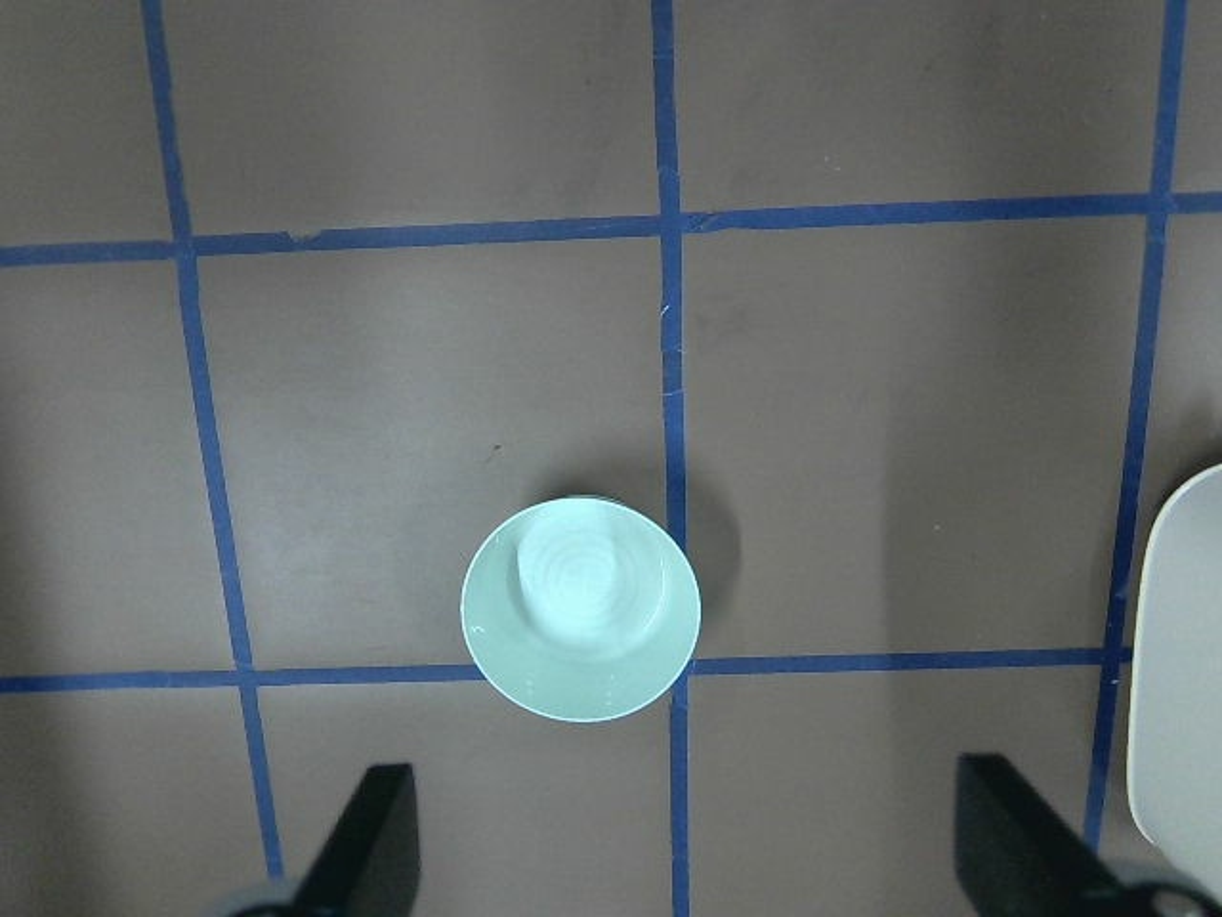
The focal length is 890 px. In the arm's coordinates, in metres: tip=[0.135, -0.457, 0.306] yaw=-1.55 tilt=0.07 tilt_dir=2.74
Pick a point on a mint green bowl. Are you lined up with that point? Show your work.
Mint green bowl: at (579, 610)
Going straight down, the gripper lands at: (656, 464)
Gap right in the picture ≈ -0.043 m
Gap up in the picture ≈ -0.080 m
Picture right, in the arm's axes = (cos(yaw), sin(yaw)) = (cos(-1.55), sin(-1.55)) = (0.021, -1.000)
Picture up, in the arm's axes = (-sin(yaw), cos(yaw)) = (1.000, 0.021)
Move = gap right × picture right + gap up × picture up = -0.043 × (0.021, -1.000) + (-0.080) × (1.000, 0.021) = (-0.081, 0.041) m
Target = tip + move = (0.135, -0.457) + (-0.081, 0.041) = (0.054, -0.416) m
Distance to move = √((-0.081)² + 0.041²) = 0.091 m
Lined up (within 0.02 m)? 0.091 ≥ 0.02, so no
